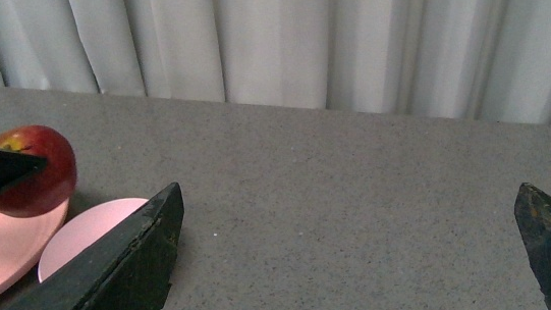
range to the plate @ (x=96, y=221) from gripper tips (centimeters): 41
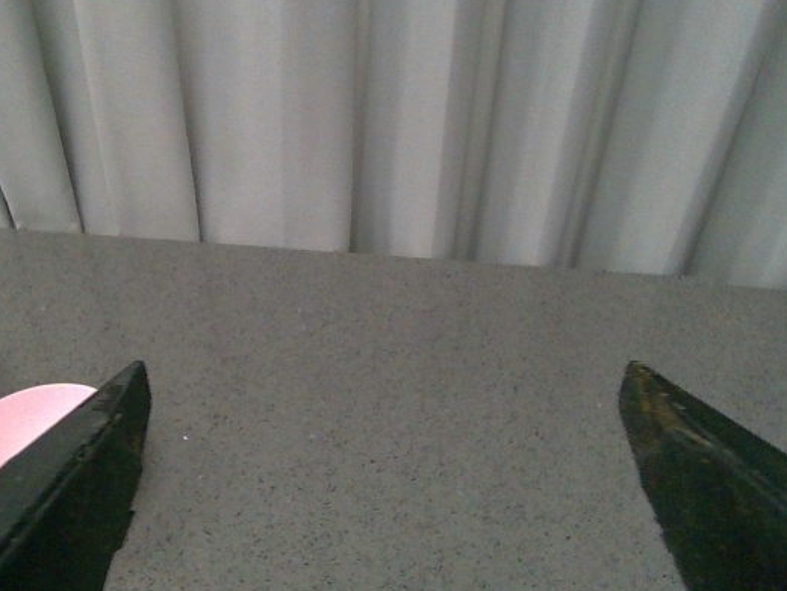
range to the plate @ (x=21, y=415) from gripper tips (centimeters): 41
